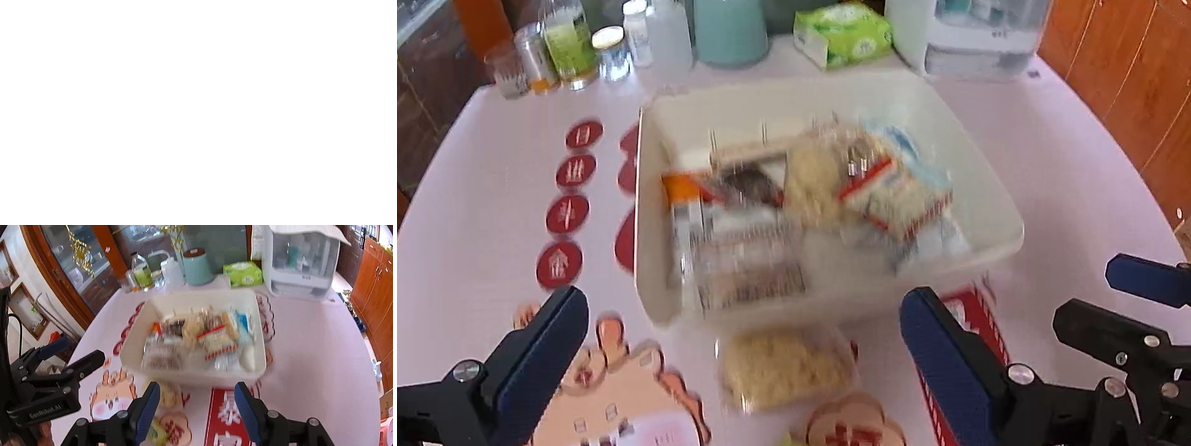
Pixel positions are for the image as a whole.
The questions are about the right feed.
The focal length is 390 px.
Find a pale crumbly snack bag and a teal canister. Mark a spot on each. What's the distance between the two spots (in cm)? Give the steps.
Pale crumbly snack bag: pixel (787, 362), depth ≈ 26.9 cm
Teal canister: pixel (729, 18), depth ≈ 51.9 cm
Difference in the image plane ≈ 37.1 cm
Depth difference = 51.9 - 26.9 = 25.0 cm
Straight-line distance = √(difference in the image plane² + depth difference²) = √(37.1² + 25.0²) = 44.7 cm
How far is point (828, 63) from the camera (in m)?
0.549
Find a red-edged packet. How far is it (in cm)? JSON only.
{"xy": [894, 196], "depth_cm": 31.3}
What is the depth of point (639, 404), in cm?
27.8
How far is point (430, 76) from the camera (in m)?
1.242
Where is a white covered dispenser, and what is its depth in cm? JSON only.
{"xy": [969, 7], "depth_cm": 44.7}
